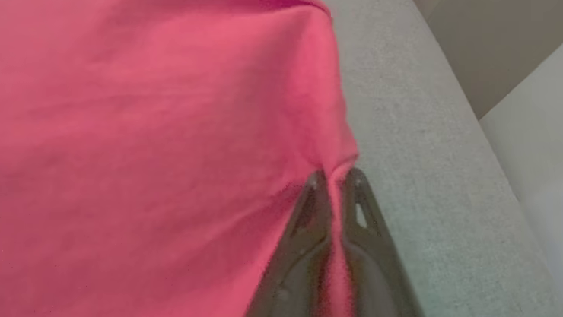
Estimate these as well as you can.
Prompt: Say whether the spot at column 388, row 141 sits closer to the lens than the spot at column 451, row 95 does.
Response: Yep

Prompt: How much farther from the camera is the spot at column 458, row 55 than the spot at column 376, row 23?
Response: 12.7 cm

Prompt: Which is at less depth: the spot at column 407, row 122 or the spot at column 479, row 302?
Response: The spot at column 479, row 302

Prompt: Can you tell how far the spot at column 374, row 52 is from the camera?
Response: 26.1 cm

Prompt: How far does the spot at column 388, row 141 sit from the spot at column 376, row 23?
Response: 11.6 cm

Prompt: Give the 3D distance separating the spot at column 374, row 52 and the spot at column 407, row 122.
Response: 6.2 cm

